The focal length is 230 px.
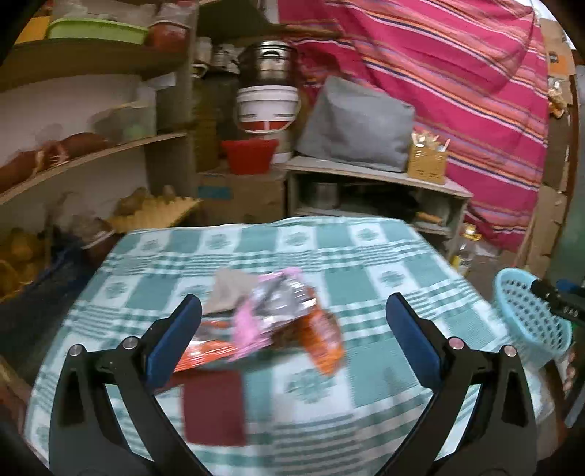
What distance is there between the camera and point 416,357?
0.070m

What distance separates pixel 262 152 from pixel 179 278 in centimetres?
60.2

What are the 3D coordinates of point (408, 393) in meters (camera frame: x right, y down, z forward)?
(0.124, 0.172, 0.173)

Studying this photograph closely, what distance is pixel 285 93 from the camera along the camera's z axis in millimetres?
867

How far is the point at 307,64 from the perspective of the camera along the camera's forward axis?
967mm

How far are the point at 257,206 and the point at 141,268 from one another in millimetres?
486

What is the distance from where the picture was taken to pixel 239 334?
0.617ft

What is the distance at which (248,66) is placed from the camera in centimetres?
80.4

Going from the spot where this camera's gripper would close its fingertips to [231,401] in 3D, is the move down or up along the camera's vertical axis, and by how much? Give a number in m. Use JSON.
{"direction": "down", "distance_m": 0.125}

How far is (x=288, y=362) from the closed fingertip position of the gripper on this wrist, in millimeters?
144

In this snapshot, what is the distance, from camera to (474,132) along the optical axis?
84.5cm

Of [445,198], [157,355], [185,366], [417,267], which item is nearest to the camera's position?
[157,355]

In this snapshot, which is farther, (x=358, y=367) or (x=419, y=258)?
(x=419, y=258)

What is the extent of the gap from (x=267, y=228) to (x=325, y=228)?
129 mm

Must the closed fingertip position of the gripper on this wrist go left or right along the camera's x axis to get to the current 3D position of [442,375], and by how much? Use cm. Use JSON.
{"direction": "right", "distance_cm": 5.1}

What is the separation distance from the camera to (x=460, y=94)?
79.2 centimetres

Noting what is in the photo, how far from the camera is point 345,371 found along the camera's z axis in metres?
0.210

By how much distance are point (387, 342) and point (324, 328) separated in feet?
0.345

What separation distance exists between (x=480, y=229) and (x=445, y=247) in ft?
1.916

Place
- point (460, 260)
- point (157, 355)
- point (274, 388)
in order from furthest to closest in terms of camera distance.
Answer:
point (460, 260) → point (274, 388) → point (157, 355)

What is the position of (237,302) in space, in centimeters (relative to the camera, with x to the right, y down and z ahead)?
(-7.1, 8.9, 27.2)

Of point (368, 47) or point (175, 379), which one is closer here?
point (175, 379)

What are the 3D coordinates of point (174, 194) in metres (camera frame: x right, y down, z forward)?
(-0.450, -0.144, 0.769)

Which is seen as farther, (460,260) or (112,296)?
(460,260)

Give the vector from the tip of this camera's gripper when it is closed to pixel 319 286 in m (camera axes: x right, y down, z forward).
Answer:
(0.040, 0.048, 0.209)

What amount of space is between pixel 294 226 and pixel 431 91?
105.7cm

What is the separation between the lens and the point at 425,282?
0.338 m
